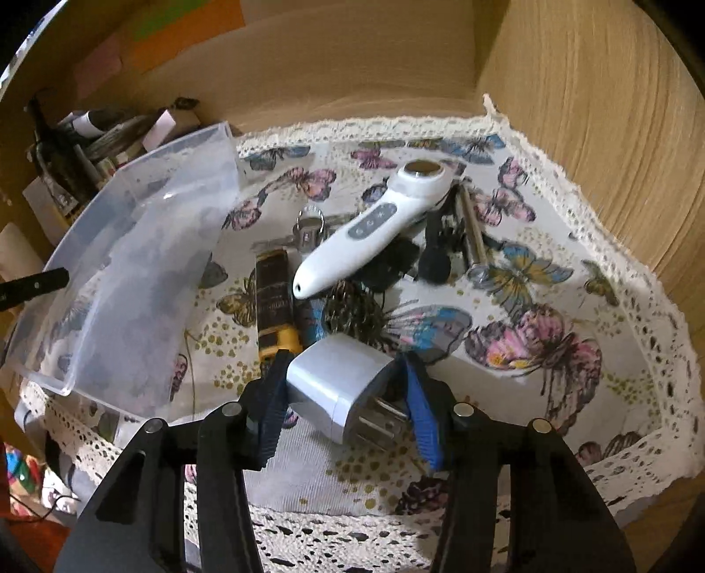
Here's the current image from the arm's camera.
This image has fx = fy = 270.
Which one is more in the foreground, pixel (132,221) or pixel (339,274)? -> pixel (339,274)
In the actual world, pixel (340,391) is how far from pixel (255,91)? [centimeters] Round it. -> 42
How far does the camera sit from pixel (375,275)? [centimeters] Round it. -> 16
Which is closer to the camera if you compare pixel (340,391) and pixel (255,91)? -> pixel (340,391)
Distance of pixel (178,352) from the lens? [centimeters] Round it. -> 15
